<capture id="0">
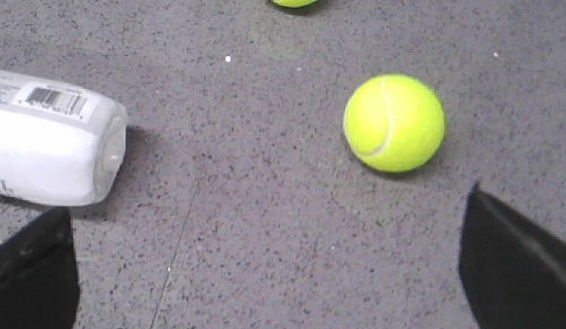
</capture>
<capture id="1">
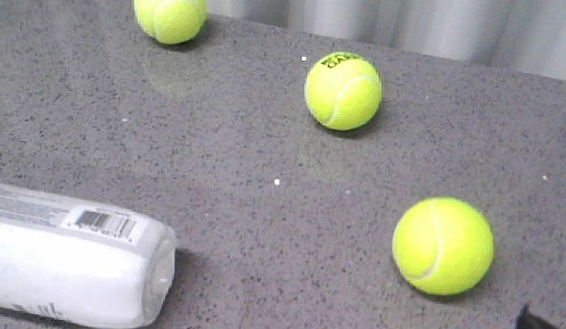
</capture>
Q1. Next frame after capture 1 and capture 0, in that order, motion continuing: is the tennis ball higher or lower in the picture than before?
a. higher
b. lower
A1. a

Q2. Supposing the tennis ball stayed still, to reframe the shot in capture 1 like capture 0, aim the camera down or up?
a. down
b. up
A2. a

